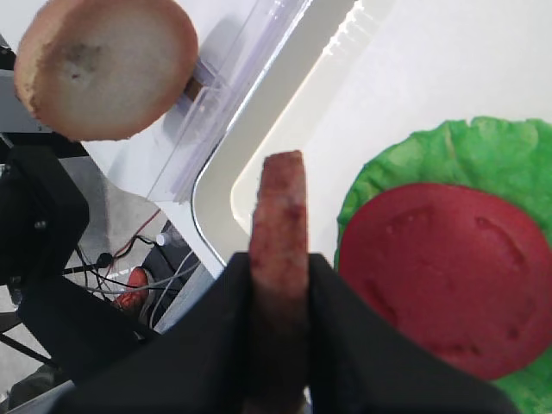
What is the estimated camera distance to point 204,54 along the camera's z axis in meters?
0.266

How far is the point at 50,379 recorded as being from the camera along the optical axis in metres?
1.122

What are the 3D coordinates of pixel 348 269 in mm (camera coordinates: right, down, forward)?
(31, 34, 188)

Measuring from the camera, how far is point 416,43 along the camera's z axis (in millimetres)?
195

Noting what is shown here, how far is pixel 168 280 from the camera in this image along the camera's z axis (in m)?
1.513

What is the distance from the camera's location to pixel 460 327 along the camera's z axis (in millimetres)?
166

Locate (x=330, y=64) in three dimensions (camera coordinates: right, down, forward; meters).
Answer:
(0.027, -0.067, 0.219)

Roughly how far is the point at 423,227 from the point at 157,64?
16.8 cm

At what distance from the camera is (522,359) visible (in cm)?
15.5

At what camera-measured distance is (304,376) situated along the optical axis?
9.3 centimetres

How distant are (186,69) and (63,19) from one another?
0.262 ft

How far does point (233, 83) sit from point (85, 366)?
1.027 ft

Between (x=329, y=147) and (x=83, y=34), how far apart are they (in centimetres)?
13.0

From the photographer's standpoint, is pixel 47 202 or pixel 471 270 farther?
pixel 47 202

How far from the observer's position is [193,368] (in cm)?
6.4

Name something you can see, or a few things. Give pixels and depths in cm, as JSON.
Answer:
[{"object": "tomato slice", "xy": [440, 277], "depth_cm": 16.7}, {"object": "patty", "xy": [280, 216], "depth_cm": 10.4}]

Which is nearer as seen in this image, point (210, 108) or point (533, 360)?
point (533, 360)
